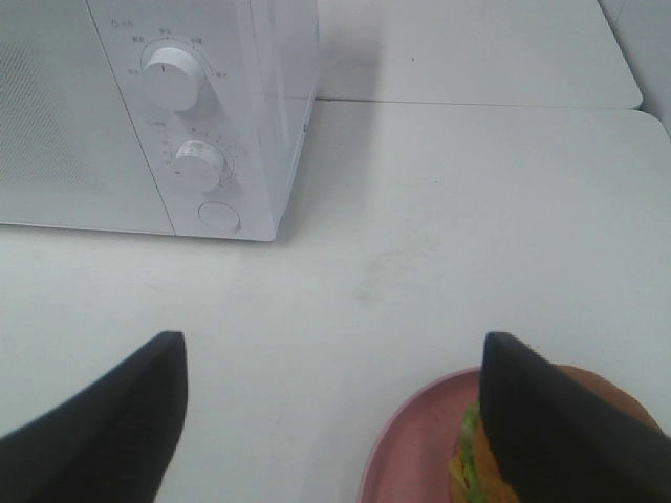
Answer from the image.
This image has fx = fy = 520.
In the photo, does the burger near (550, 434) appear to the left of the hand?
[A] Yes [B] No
B
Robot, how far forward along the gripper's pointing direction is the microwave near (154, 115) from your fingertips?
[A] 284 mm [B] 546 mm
A
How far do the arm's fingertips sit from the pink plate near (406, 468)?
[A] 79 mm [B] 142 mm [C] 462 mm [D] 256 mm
D
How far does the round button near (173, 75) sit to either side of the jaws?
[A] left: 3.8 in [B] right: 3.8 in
A
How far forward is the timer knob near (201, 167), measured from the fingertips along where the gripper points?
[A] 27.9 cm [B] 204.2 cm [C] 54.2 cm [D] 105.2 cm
A
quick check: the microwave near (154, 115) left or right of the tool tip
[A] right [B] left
B
